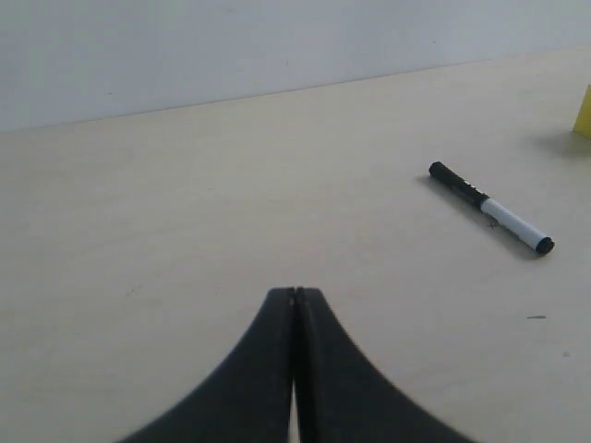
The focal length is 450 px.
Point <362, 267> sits 38 cm from the camera.
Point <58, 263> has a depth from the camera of 40 cm.
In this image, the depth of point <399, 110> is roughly 62 cm.
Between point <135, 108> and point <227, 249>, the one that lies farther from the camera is point <135, 108>.
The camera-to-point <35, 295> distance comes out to 37 cm.
